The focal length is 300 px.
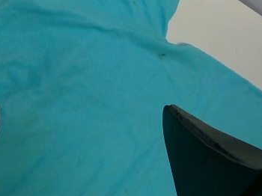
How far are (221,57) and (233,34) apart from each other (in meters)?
0.054

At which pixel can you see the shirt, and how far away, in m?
(78, 64), 0.307 m

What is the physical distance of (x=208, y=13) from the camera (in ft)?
1.490

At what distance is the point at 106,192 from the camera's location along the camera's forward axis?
1.036ft

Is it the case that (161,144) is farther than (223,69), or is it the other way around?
(223,69)

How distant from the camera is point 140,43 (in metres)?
0.359

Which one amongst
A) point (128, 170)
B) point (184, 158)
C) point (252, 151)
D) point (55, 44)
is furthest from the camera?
point (128, 170)

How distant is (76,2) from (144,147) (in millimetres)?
182

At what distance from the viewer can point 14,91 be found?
26.1 centimetres

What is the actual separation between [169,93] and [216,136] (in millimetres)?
282

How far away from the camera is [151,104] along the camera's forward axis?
36.6cm

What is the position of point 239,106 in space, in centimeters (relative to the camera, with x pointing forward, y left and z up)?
(47.7, -16.4, -1.2)

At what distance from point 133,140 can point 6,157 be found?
5.70 inches

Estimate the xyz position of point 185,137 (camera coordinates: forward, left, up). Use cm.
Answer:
(12.0, -2.1, -1.5)

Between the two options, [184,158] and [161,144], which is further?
[161,144]

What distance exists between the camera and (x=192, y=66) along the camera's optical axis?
16.34 inches

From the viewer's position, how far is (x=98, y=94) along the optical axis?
0.320 m

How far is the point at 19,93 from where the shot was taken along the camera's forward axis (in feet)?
0.864
